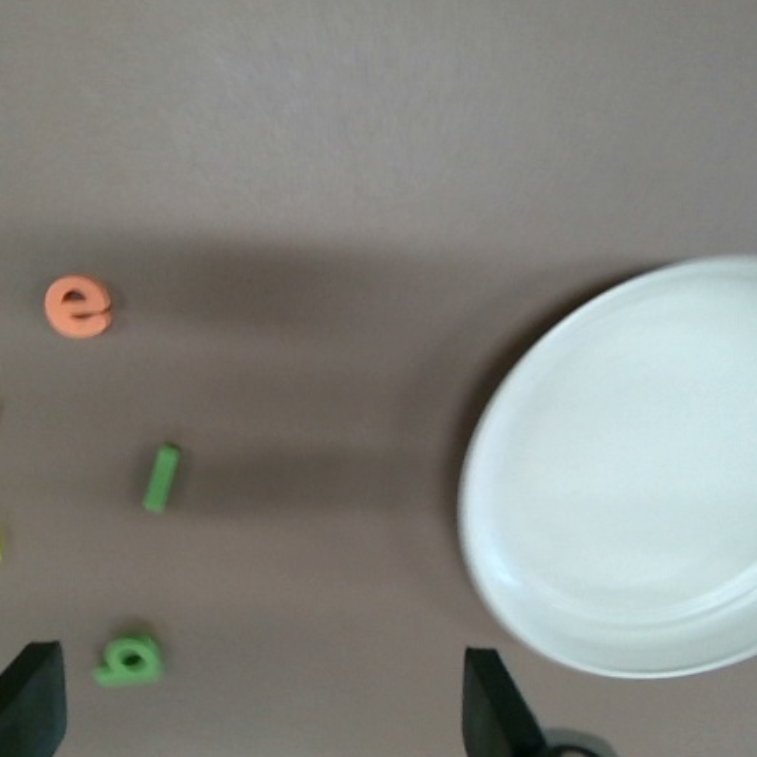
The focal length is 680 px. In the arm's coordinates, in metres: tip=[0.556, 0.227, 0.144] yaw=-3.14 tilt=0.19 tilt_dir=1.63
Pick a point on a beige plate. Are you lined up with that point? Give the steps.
Beige plate: pixel (680, 466)
Spot straight below the gripper: (283, 446)
Gap right in the picture ≈ 0.183 m
Gap up in the picture ≈ -0.011 m
Picture right, in the arm's axes = (cos(yaw), sin(yaw)) = (cos(-3.14), sin(-3.14)) = (-1.000, -0.002)
Picture up, in the arm's axes = (-sin(yaw), cos(yaw)) = (0.002, -1.000)
Move = gap right × picture right + gap up × picture up = 0.183 × (-1.000, -0.002) + (-0.011) × (0.002, -1.000) = (-0.183, 0.011) m
Target = tip + move = (0.556, 0.227) + (-0.183, 0.011) = (0.373, 0.238) m
Length of the move = √((-0.183)² + 0.011²) = 0.183 m
Lined up (within 0.02 m)? 0.183 ≥ 0.02, so no
